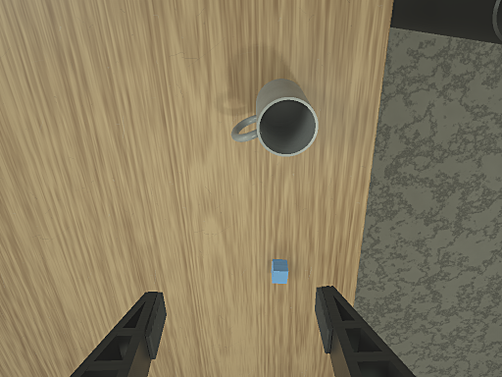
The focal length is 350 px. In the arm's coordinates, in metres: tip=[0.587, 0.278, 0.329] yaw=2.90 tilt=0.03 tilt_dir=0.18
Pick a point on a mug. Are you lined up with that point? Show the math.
Mug: pixel (280, 120)
Where the gripper would land: (249, 91)
Offset right in the picture ≈ 0.045 m
Offset up in the picture ≈ -0.040 m
Picture right, in the arm's axes = (cos(yaw), sin(yaw)) = (cos(2.90), sin(2.90)) = (-0.971, 0.239)
Picture up, in the arm's axes = (-sin(yaw), cos(yaw)) = (-0.239, -0.971)
Move = offset right × picture right + offset up × picture up = 0.045 × (-0.971, 0.239) + (-0.040) × (-0.239, -0.971) = (-0.034, 0.050) m
New position = tip + move = (0.587, 0.278) + (-0.034, 0.050) = (0.553, 0.328) m
Distance to move = √((-0.034)² + 0.050²) = 0.060 m
Lined up (within 0.02 m)? 0.060 ≥ 0.02, so no
